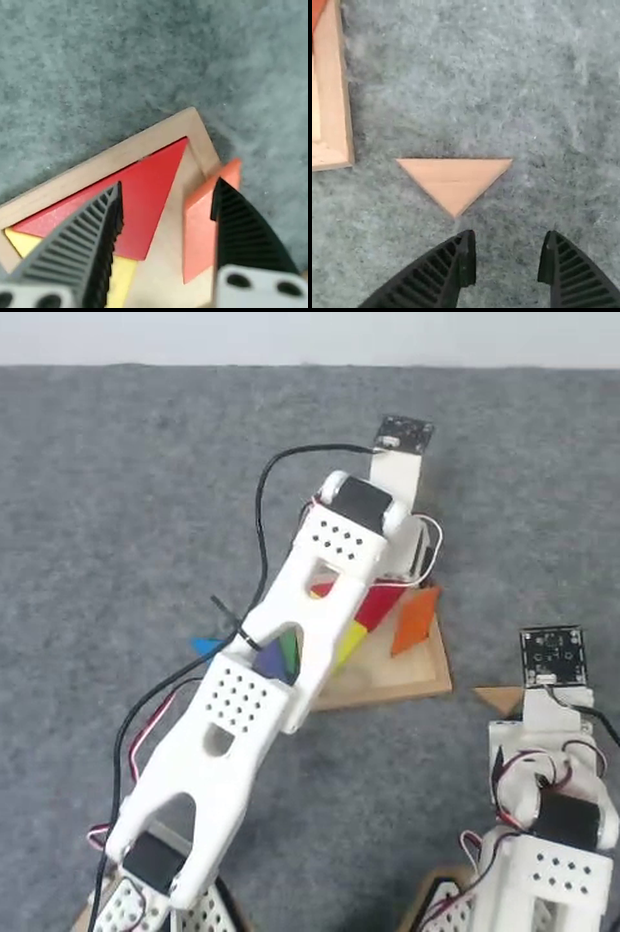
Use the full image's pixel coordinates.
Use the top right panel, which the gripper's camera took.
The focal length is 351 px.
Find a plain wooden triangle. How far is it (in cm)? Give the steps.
Pixel: (454, 178)
Edges: (454, 158), (454, 216)
Span in pixels = 216 - 158 = 58 px
Physical span ≈ 2.5 cm
Distance = focal length · physical span / span in pixels = 351 · 2.5 / 58 = 15.1 cm
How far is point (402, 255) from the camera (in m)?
0.15
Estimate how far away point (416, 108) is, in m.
0.16
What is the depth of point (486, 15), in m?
0.17
